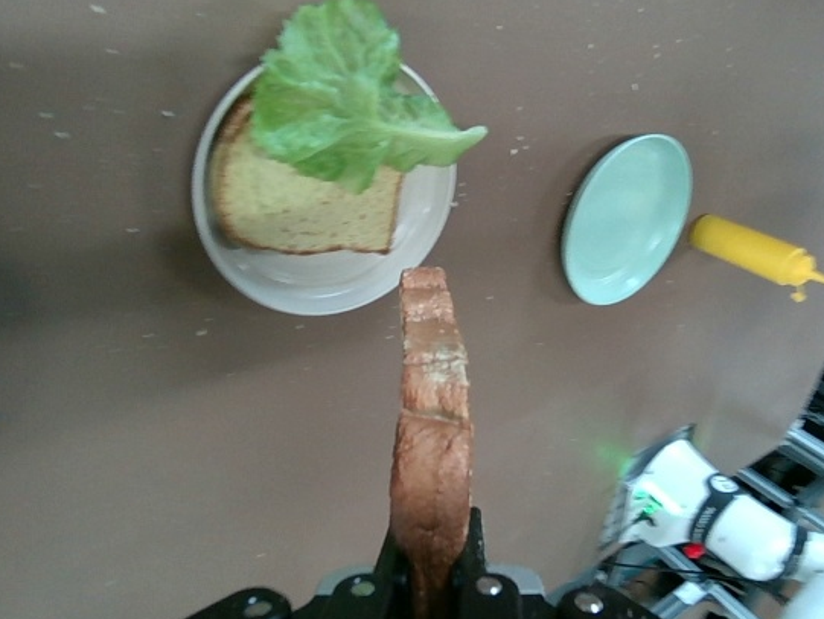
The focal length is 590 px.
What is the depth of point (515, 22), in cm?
48.2
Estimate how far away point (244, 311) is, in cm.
45.0
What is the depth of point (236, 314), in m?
0.447
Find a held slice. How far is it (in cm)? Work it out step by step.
Location: (434, 433)
Edges: (392, 470), (471, 473)
Apparent size = sqrt((471 - 392)**2 + (473 - 470)**2) = 79 px
True size ~ 1.8 cm
Depth = focal length * true size / apparent size = 590 * 1.8 / 79 = 13.4 cm
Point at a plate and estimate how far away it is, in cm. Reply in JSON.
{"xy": [309, 288], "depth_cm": 46.5}
